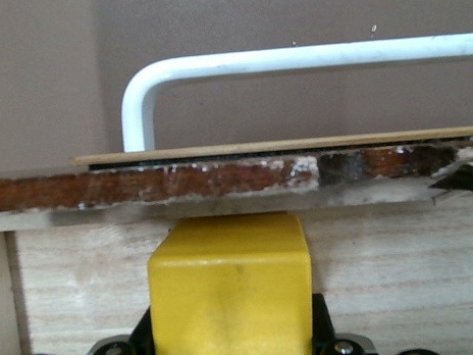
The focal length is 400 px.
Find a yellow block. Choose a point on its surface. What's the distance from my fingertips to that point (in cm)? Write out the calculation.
Where the fingertips would meet: at (239, 311), depth ≈ 16.4 cm
Yellow block: at (229, 277), depth ≈ 12.0 cm
Forward = object depth − fingertip depth = 12.0 − 16.4 = -4.4 cm
Right of the fingertips ≈ 0.0 cm
Down from the fingertips ≈ -2.6 cm
Distance = √(forward² + right² + down²) = √((-4.4)² + 0.0² + (-2.6)²) = 5.1 cm
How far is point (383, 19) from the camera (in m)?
0.27
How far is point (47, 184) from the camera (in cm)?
9.9
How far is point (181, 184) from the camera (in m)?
0.10
